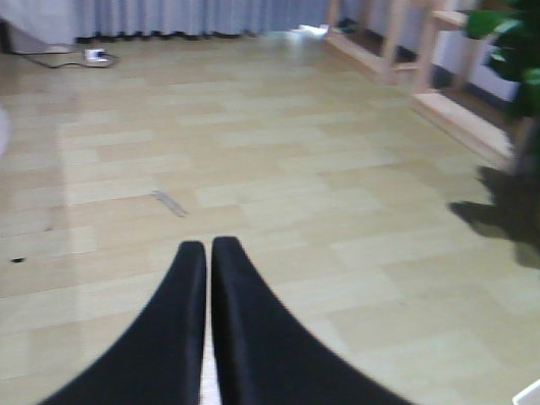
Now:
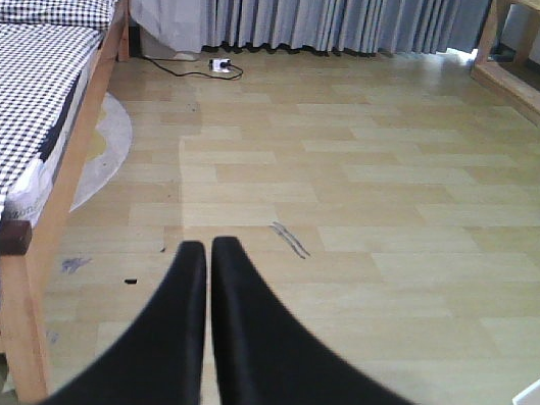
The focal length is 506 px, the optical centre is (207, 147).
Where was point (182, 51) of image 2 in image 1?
[54, 44]
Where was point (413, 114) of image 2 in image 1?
[275, 85]
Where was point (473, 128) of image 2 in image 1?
[324, 91]
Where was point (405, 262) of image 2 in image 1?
[269, 208]
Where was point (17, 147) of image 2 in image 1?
out of view
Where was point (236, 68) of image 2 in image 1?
[111, 57]
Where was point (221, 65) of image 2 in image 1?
[96, 55]
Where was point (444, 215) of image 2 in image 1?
[301, 166]
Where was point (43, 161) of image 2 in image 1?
out of view
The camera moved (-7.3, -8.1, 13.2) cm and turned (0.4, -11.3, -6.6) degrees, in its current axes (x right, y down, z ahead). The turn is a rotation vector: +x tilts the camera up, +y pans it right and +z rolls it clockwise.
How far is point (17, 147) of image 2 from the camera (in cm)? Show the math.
Same point in image 1: out of view, so can't triangulate
Estimated depth ~ 103.8 cm
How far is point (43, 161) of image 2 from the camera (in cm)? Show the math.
Same point in image 1: out of view, so can't triangulate
Estimated depth ~ 103.6 cm
